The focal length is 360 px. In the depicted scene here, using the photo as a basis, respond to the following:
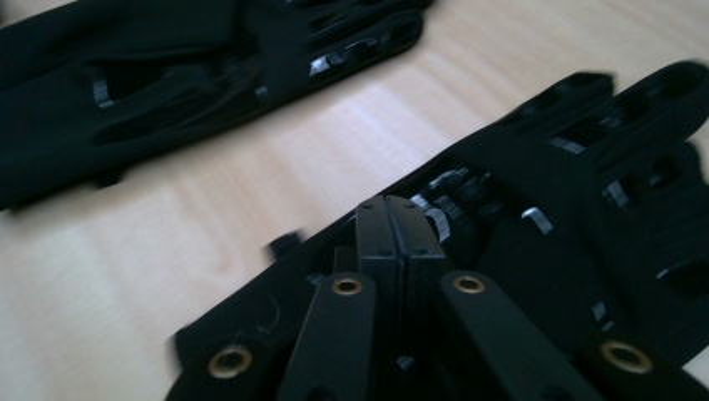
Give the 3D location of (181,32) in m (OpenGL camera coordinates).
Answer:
(-0.078, 0.076, -0.163)

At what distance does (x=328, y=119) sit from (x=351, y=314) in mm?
110

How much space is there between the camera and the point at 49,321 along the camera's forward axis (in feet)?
0.40

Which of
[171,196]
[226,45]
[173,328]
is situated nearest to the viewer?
[173,328]

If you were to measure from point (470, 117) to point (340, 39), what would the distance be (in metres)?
0.07

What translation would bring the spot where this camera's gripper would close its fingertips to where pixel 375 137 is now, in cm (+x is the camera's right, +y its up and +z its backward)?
(0.0, 3.3, -3.9)

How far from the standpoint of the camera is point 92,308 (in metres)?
0.12

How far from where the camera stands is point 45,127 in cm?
14.5

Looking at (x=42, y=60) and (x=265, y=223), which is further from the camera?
(x=42, y=60)

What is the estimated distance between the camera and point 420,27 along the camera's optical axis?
169mm

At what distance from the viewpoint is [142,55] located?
158mm

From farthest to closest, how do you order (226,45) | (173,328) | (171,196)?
(226,45) > (171,196) > (173,328)

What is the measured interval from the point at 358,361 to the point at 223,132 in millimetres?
128

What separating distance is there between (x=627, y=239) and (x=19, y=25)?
0.25 m

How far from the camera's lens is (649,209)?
113 millimetres

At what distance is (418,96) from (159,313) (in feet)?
0.43

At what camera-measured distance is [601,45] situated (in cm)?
17.1

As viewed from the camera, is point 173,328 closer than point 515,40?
Yes

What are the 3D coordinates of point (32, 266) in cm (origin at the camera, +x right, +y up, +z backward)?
(-11.5, -2.4, -12.9)

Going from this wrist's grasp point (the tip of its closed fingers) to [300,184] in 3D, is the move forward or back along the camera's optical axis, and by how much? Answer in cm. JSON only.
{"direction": "forward", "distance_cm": 3.1}

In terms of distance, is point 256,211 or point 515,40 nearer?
point 256,211

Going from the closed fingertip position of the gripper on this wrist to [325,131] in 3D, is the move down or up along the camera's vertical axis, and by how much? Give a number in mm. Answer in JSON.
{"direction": "up", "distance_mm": 36}

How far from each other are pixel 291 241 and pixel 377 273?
0.211ft

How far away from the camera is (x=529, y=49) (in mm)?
171

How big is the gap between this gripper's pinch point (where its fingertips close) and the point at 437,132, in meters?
0.06

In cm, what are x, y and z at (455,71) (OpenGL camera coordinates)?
(4.7, 5.9, -16.6)

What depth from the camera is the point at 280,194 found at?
0.14 m
